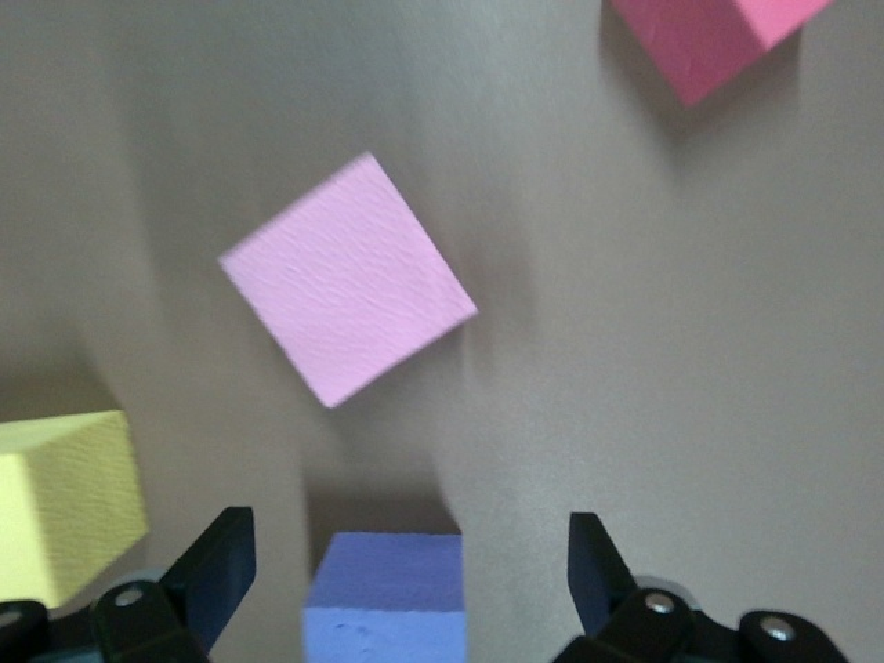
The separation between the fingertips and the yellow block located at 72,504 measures 138 mm.
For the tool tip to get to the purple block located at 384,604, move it 12 mm to the left, 38 mm down and 28 mm forward.
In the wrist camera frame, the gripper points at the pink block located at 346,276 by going up.
